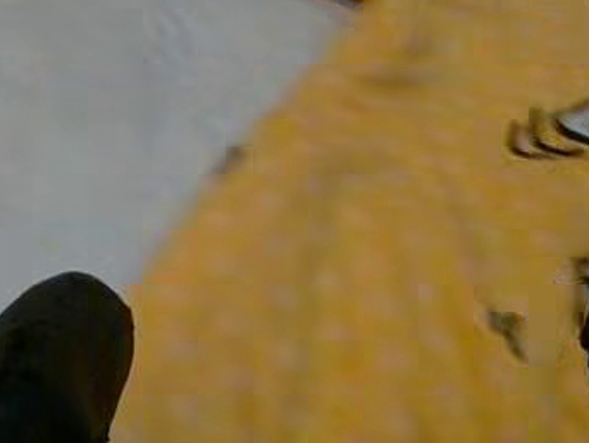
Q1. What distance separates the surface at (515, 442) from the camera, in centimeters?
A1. 29.5 centimeters

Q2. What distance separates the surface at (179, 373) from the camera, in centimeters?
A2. 29.7 centimeters

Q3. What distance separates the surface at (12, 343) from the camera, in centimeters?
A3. 7.9 centimeters

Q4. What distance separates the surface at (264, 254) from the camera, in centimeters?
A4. 33.2 centimeters

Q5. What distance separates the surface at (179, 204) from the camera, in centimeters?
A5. 37.1 centimeters

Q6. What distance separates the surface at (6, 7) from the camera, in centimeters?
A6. 51.8 centimeters

